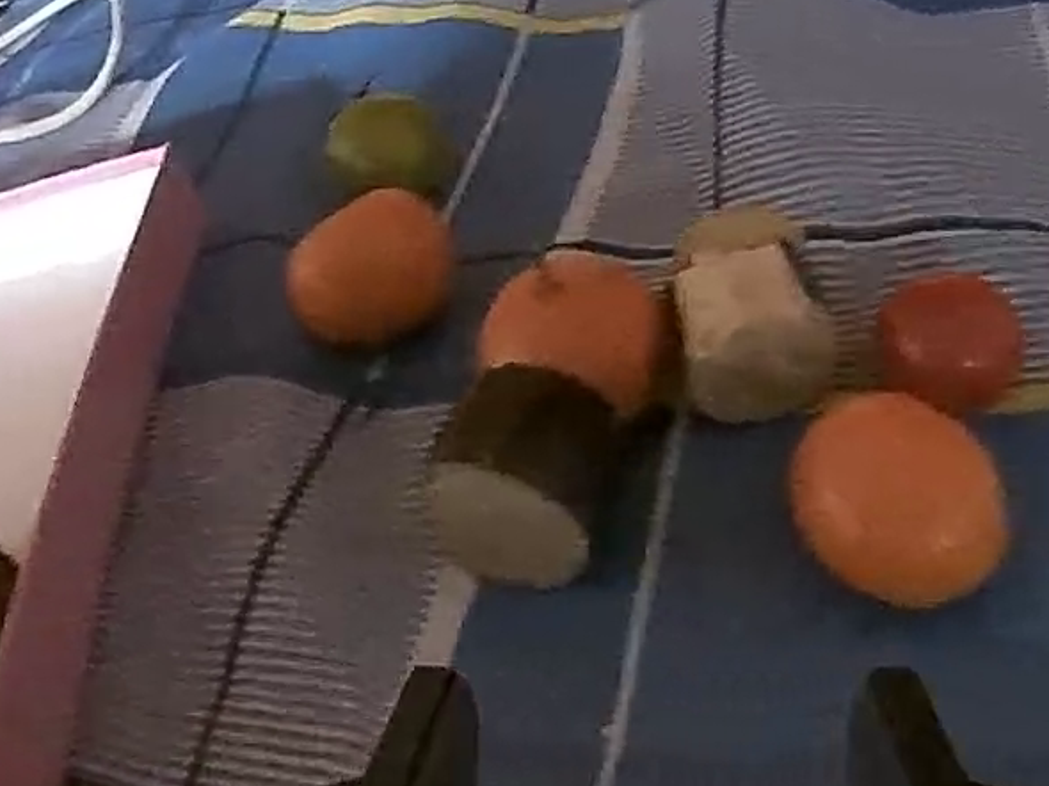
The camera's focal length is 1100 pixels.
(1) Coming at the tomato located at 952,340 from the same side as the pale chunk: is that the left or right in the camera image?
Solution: left
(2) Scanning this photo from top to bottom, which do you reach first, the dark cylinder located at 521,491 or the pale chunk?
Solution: the pale chunk
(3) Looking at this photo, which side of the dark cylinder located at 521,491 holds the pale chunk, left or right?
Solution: right
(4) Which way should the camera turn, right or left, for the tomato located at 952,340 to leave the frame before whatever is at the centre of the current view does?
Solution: left
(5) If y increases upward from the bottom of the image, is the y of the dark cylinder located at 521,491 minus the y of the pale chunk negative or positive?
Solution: negative
